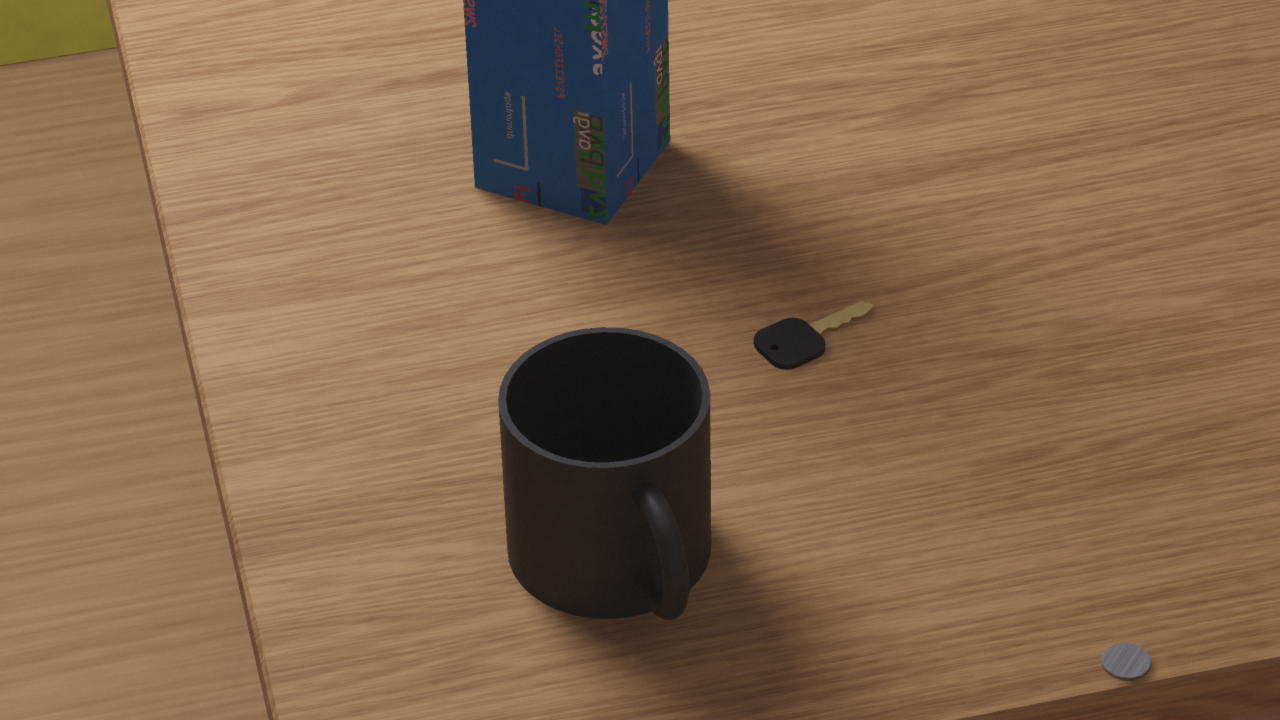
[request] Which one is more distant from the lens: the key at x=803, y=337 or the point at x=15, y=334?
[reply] the point at x=15, y=334
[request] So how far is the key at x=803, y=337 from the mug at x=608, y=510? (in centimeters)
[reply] 19 cm
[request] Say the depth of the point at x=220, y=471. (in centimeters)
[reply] 144 cm
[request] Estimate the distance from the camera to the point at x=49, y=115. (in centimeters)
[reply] 300 cm
